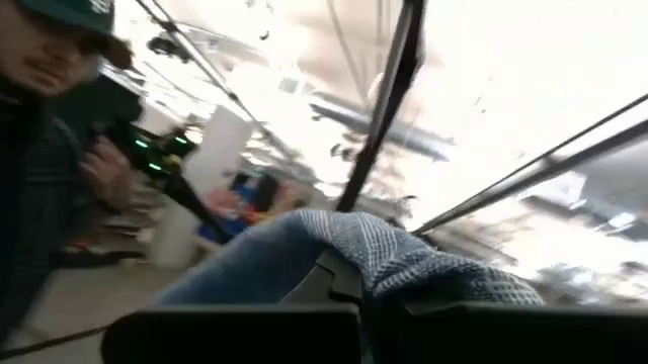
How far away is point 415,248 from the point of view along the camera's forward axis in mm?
86

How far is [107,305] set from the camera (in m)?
2.868

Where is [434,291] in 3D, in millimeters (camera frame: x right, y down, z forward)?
(21, 21, 64)

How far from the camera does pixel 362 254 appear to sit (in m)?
0.081

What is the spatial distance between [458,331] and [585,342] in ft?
0.043

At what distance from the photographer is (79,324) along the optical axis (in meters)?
2.505

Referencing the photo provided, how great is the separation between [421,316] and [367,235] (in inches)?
1.61

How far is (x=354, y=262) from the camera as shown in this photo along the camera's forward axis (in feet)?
0.254

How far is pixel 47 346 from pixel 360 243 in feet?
9.855

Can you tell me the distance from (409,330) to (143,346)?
4.2 cm

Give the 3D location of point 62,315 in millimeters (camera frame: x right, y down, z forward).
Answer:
(-2035, 1030, 2520)

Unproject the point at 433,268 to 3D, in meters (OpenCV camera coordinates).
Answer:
(0.024, 0.019, 0.072)

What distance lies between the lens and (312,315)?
35 mm

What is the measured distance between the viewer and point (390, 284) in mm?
69

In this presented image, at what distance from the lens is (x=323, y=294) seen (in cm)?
6.2

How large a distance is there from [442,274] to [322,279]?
27 millimetres

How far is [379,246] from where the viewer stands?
0.087 metres
